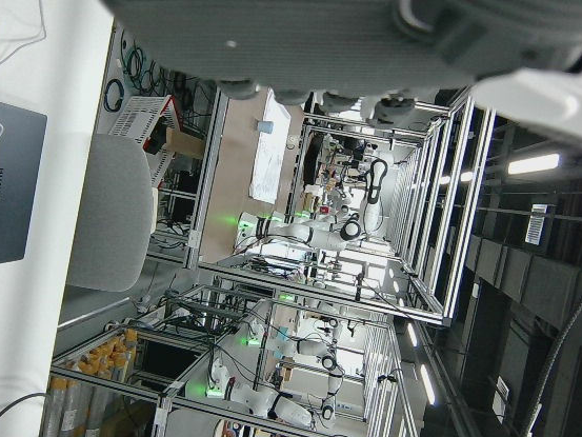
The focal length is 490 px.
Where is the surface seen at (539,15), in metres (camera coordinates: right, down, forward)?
(0.040, -0.033, 0.077)

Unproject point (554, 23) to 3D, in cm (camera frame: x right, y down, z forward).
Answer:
(4.3, -3.2, 7.9)

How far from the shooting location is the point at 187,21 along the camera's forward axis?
0.100 meters

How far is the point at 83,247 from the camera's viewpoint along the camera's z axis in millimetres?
1179

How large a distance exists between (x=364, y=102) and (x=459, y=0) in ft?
0.351

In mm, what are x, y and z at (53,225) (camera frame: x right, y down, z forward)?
(-496, 15, 1019)

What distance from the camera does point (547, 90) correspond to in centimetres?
10.2

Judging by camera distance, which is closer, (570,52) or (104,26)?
(570,52)

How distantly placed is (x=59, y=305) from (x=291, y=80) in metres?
1.096

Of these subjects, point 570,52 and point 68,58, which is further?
point 68,58

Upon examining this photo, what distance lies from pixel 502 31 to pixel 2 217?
1036 mm

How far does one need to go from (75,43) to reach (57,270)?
47.4 cm

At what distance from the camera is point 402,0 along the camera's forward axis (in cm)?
8.7

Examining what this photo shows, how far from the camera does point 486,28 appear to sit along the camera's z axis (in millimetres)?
84

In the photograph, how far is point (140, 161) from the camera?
1.151 m

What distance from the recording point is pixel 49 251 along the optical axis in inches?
40.35

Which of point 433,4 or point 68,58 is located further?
point 68,58

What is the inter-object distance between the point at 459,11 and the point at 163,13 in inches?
2.25

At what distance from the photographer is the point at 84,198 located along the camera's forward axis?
1156mm

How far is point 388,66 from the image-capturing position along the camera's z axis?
0.107 m

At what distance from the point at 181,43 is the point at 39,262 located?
3.405ft
